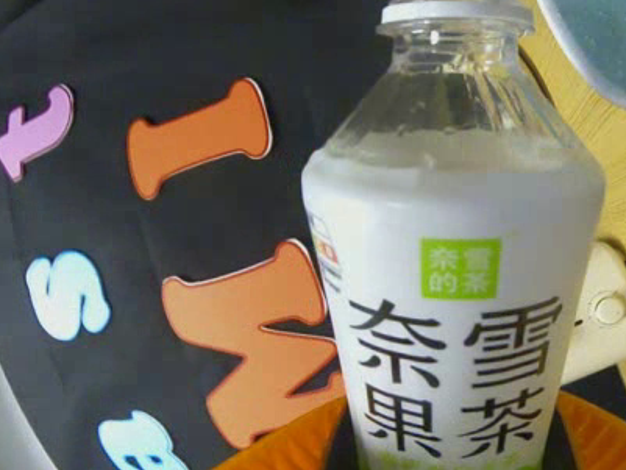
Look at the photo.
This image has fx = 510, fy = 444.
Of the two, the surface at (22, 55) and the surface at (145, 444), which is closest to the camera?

The surface at (145, 444)

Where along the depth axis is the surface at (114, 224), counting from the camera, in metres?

0.925 meters

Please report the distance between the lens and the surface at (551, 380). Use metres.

0.095 meters

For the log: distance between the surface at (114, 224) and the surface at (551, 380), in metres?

0.935 meters

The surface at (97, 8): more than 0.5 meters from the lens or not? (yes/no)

Yes

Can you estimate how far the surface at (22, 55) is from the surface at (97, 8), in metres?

0.298 meters

